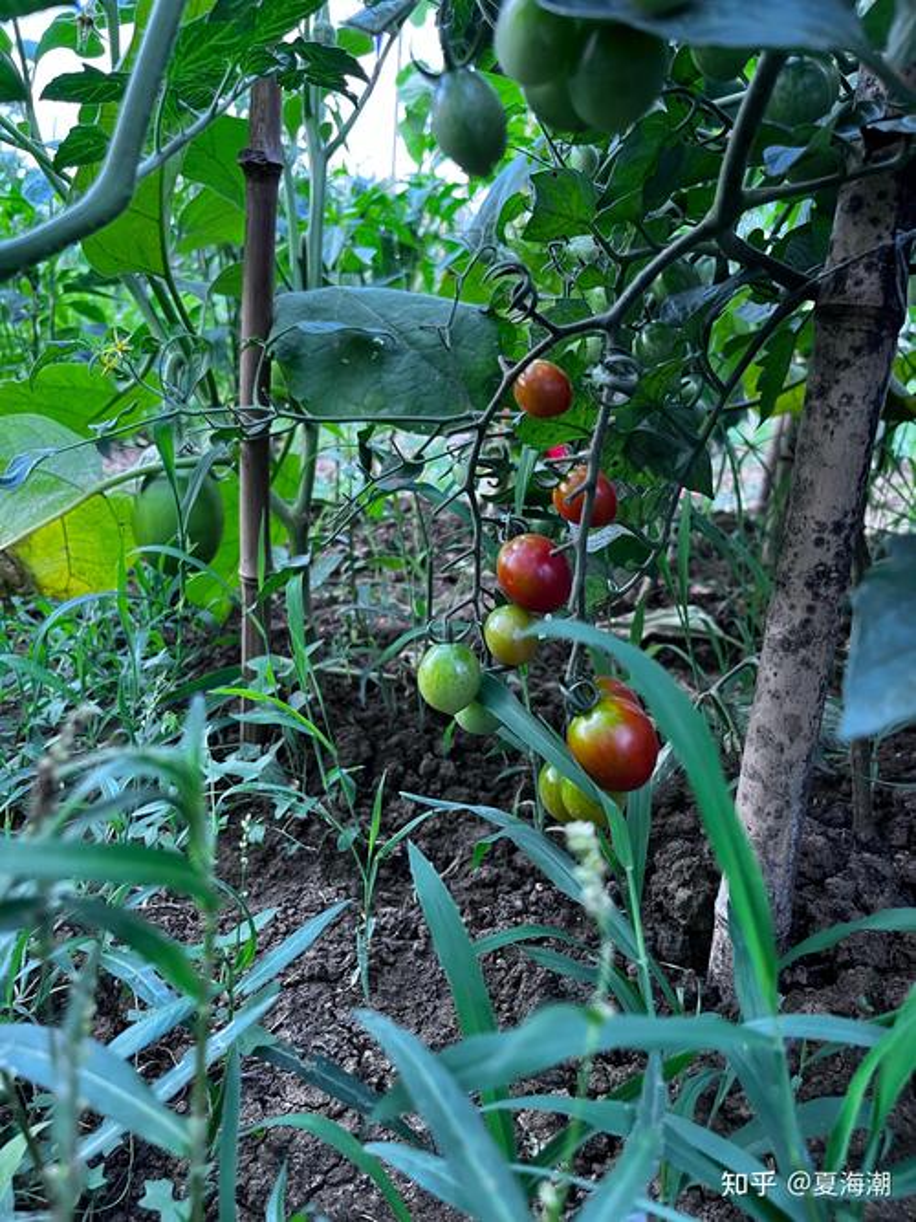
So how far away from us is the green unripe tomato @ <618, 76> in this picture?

42 cm.

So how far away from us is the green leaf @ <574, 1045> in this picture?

39 cm.

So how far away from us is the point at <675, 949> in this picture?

66 cm.

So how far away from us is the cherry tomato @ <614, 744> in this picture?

54 cm.

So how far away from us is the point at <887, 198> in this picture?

56 cm.

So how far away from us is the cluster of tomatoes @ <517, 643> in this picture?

60 cm.

